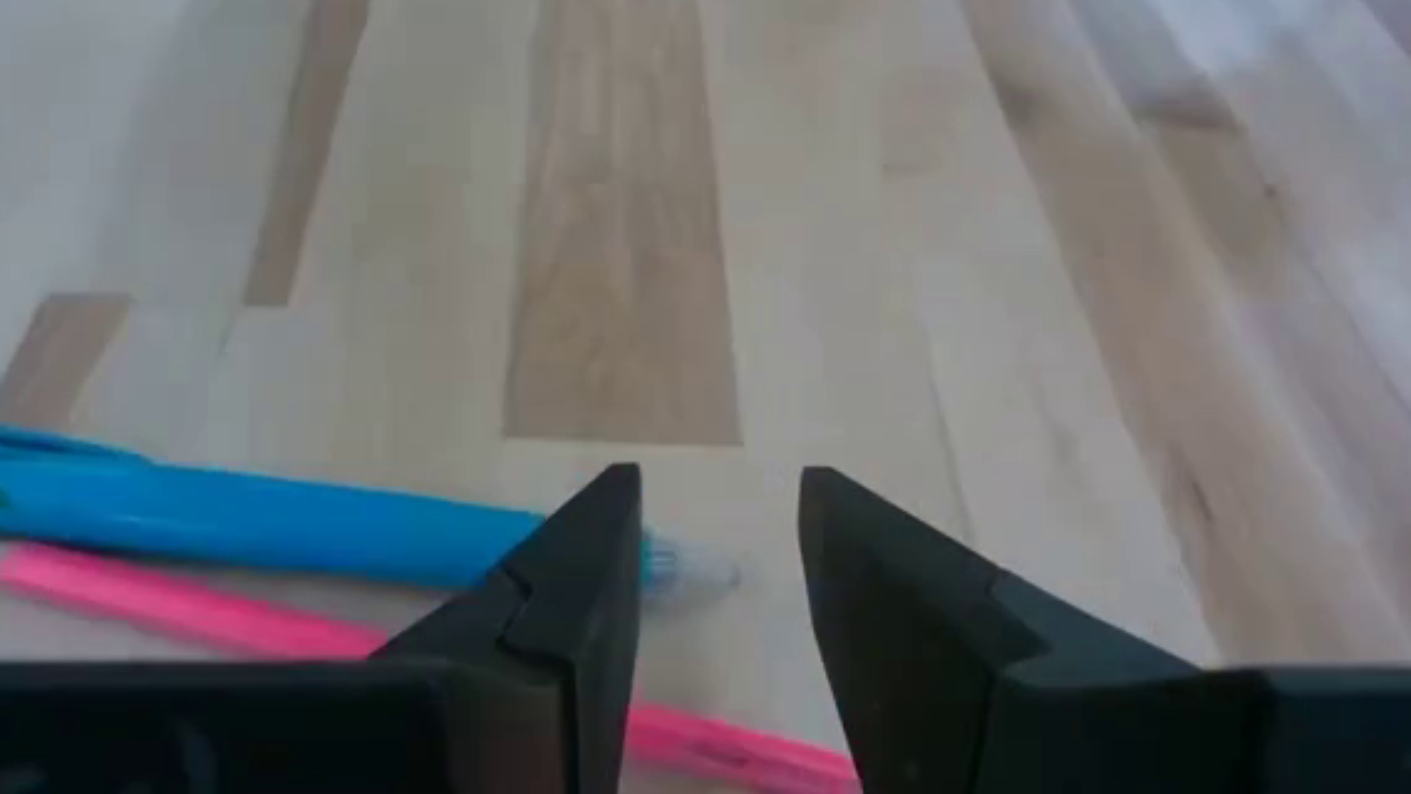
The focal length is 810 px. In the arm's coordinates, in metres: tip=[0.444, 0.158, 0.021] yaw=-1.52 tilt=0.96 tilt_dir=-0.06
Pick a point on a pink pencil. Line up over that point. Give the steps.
Pink pencil: at (680, 740)
Spot straight below the gripper: (673, 582)
Error right in the image ≈ 0.000 m
Error up in the image ≈ -0.026 m
Image right, in the arm's axes = (cos(yaw), sin(yaw)) = (cos(-1.52), sin(-1.52)) = (0.051, -0.999)
Image up, in the arm's axes = (-sin(yaw), cos(yaw)) = (0.999, 0.051)
Move = error right × image right + error up × image up = 0.000 × (0.051, -0.999) + (-0.026) × (0.999, 0.051) = (-0.026, -0.001) m
Target = tip + move = (0.444, 0.158) + (-0.026, -0.001) = (0.418, 0.157) m
Distance to move = √((-0.026)² + (-0.001)²) = 0.026 m
Lined up before the move (within 0.02 m)? 0.026 ≥ 0.02, so no
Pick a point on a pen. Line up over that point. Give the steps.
Pen: at (8, 480)
Spot straight below the gripper: (673, 582)
Error right in the image ≈ -0.104 m
Error up in the image ≈ 0.005 m
Image right, in the arm's axes = (cos(yaw), sin(yaw)) = (cos(-1.52), sin(-1.52)) = (0.051, -0.999)
Image up, in the arm's axes = (-sin(yaw), cos(yaw)) = (0.999, 0.051)
Move = error right × image right + error up × image up = -0.104 × (0.051, -0.999) + 0.005 × (0.999, 0.051) = (0.000, 0.104) m
Target = tip + move = (0.444, 0.158) + (0.000, 0.104) = (0.444, 0.262) m
Distance to move = √(0.000² + 0.104²) = 0.104 m
Lined up before the move (within 0.02 m)? 0.104 ≥ 0.02, so no
